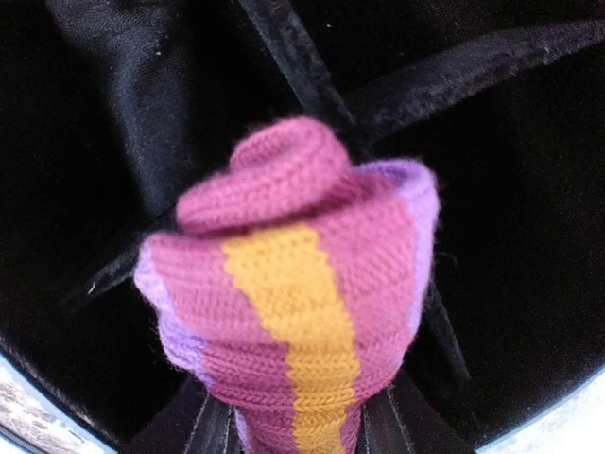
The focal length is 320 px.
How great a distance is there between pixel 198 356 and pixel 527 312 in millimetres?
96

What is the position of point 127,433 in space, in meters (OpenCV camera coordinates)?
(-0.040, 0.049, 0.060)

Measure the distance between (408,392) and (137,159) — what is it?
7.5 centimetres

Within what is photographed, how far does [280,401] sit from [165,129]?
6.1 centimetres

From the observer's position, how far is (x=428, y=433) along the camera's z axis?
41 millimetres

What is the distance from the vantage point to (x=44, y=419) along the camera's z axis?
175 millimetres

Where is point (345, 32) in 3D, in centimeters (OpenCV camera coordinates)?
(1.6, -5.8, 8.3)

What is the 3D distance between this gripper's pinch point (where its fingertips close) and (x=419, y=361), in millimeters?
38

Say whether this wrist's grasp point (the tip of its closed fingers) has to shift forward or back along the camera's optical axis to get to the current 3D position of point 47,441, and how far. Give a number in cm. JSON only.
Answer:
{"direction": "forward", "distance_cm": 11.2}

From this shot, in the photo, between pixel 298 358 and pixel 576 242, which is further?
pixel 576 242

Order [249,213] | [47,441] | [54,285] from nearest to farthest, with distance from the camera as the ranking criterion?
[249,213]
[54,285]
[47,441]

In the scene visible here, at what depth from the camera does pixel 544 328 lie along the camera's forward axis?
7.6 centimetres

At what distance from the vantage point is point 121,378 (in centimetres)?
6.6

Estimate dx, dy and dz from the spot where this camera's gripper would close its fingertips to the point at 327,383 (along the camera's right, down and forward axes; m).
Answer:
(0.004, -0.006, -0.034)

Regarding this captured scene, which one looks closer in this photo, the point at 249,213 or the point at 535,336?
the point at 249,213

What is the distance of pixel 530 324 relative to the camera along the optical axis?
0.079m

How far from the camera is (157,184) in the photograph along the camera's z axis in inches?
2.68

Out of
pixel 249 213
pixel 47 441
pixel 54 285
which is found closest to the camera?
pixel 249 213

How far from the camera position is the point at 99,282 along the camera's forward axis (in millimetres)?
61

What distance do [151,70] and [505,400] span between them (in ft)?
0.414

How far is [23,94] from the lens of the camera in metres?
0.064

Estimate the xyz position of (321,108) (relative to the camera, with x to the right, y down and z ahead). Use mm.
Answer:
(5, -19, 49)

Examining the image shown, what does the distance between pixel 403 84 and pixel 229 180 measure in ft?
0.140

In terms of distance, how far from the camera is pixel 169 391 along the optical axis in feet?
0.255

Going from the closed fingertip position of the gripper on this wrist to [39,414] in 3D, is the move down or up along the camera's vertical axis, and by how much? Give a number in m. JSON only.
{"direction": "down", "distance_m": 0.119}

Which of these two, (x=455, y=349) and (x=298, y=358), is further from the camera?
(x=455, y=349)

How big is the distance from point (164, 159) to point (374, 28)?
7.1 cm
